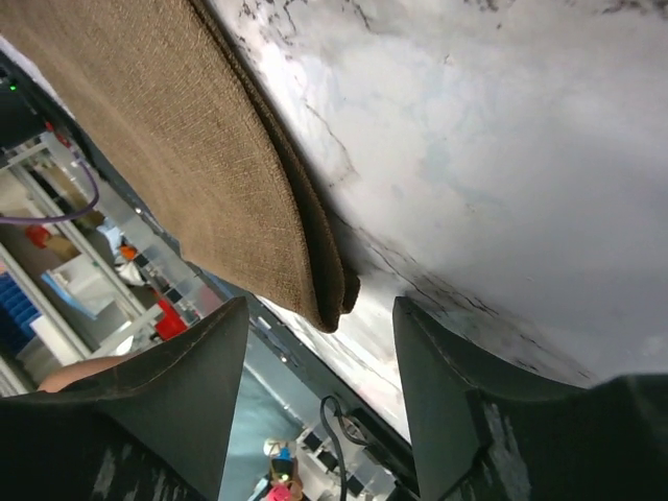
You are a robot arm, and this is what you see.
Which way is the cloth @ (147,72) from the fingertips, left or right, and how far? (Unit: cm) Answer: left 7.1 cm
If we only count the gripper's forward direction, how far is the cloth @ (147,72) from the fingertips? (Unit: cm) Answer: 8.3 cm
